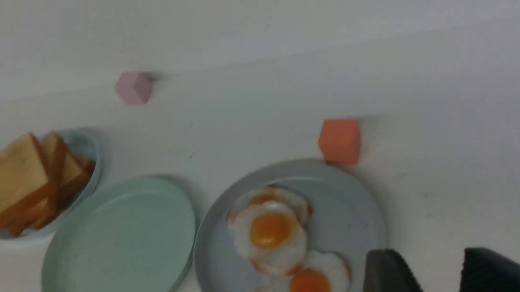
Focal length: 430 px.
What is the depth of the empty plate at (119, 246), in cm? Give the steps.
Physical size ≈ 18.3 cm
Edge pixels: (42, 291), (196, 216)
Size in pixels = sqrt((196 - 42)^2 + (291 - 216)^2) = 171 px
Depth = focal length * physical size / size in pixels = 430 * 18.3 / 171 = 46.0 cm
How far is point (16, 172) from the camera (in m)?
0.510
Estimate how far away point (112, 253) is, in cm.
48.1
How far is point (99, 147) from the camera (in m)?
0.596
